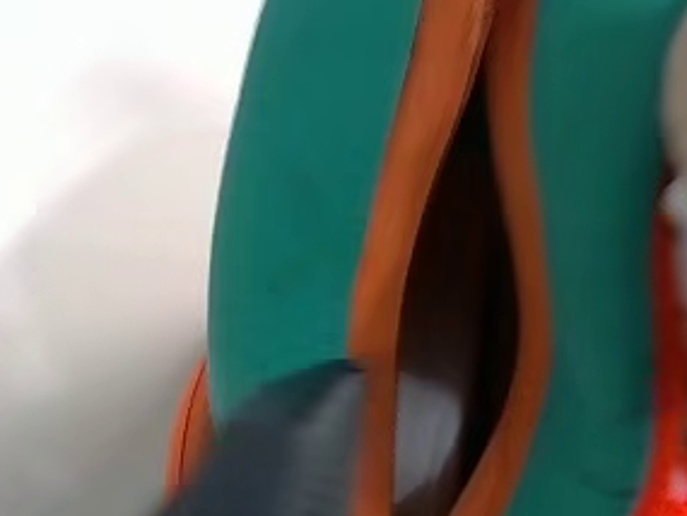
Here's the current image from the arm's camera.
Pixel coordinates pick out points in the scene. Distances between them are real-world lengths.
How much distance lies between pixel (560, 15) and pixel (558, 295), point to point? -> about 3.7 centimeters
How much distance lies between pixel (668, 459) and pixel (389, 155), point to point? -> about 6.1 centimeters
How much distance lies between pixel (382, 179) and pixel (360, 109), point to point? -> about 0.9 centimeters
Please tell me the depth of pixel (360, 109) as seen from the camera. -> about 12.7 centimeters
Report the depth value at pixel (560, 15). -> about 12.3 centimeters
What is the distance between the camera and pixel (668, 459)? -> about 13.4 centimeters
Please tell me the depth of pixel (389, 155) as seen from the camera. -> about 12.7 centimeters
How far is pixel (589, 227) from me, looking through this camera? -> about 12.4 centimeters
